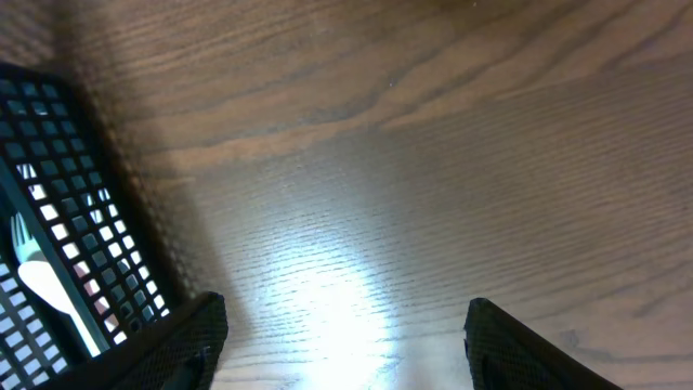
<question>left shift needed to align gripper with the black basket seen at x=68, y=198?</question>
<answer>yep</answer>
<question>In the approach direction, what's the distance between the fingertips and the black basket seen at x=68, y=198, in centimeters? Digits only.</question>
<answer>11.9</answer>
